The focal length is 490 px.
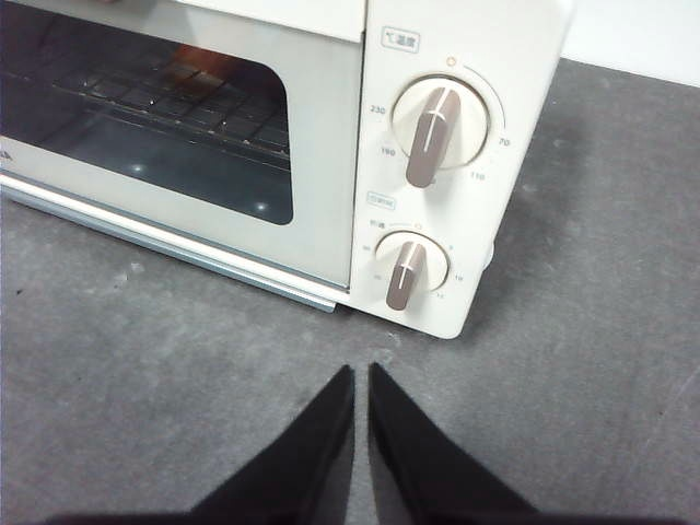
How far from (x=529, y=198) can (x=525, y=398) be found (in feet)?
0.619

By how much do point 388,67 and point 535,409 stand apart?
0.663 feet

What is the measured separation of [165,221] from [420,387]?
184 mm

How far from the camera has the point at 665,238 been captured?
385 mm

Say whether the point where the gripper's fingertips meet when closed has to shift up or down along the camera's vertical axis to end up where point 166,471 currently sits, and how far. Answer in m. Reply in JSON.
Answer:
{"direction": "down", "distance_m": 0.073}

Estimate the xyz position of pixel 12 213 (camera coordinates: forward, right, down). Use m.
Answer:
(0.356, -0.249, -0.034)

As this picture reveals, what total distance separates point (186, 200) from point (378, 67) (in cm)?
15.4

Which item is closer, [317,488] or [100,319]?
[317,488]

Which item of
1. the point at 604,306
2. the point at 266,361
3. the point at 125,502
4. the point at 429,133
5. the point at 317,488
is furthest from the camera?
the point at 604,306

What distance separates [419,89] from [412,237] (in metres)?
0.071

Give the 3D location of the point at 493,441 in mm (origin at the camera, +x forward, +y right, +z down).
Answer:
(262, 72, 96)

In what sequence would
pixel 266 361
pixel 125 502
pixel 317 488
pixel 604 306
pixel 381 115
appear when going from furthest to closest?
pixel 604 306
pixel 266 361
pixel 125 502
pixel 381 115
pixel 317 488

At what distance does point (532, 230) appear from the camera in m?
0.382

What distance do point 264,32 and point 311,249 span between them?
11.5 centimetres

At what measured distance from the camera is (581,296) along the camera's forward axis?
337 millimetres

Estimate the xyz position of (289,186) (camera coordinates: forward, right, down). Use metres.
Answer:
(0.243, -0.034, -0.037)

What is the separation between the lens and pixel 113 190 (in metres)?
0.306

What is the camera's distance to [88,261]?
1.084 feet

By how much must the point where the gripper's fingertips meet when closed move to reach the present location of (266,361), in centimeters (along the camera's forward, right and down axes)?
(16.4, -5.5, 2.9)

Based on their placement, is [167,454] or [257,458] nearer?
[257,458]

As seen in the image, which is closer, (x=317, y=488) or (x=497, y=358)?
(x=317, y=488)

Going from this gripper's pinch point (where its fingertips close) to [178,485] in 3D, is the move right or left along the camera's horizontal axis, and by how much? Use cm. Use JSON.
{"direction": "left", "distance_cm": 8.7}

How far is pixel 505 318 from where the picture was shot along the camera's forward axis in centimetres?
32.0

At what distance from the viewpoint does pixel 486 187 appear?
194mm

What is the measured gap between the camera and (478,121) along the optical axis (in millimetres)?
175

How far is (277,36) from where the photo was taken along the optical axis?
18.8 centimetres

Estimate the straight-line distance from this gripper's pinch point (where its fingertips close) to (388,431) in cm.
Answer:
3.7
